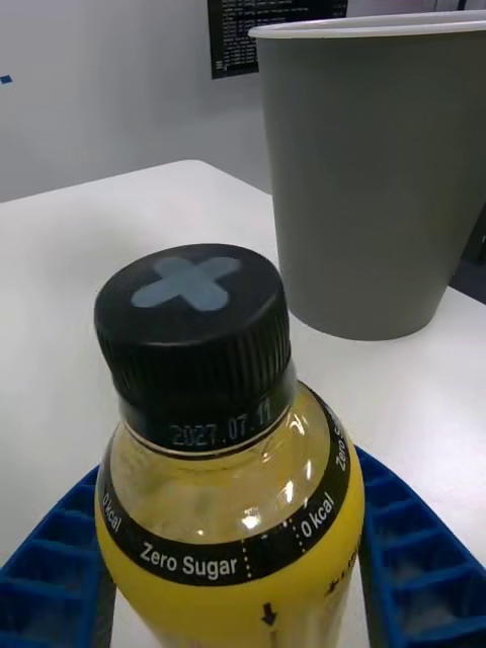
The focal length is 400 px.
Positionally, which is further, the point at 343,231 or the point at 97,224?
the point at 97,224

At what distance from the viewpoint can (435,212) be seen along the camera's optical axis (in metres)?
0.272

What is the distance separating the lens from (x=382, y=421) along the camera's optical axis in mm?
290

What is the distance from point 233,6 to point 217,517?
4.937ft

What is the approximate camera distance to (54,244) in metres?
0.550

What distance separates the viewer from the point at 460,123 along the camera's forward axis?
22.9cm

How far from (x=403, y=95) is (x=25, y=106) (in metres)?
1.460

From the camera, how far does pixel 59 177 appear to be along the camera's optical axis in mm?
1455

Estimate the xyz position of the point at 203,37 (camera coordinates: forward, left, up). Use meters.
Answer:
(1.480, 0.134, 1.089)

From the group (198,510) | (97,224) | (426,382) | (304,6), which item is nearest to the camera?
(198,510)

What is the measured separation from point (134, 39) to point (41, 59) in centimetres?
32.2

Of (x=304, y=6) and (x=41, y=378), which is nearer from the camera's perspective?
(x=41, y=378)

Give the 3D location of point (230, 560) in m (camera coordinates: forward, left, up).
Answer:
(0.084, 0.002, -0.050)

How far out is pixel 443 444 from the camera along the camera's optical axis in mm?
272

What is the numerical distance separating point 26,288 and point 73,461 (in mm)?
268

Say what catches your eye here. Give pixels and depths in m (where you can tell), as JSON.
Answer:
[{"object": "gray bin", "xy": [374, 182], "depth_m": 0.260}, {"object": "black cap", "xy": [192, 314]}]

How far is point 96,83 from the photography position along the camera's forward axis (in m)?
1.367

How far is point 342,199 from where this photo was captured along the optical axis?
0.910ft
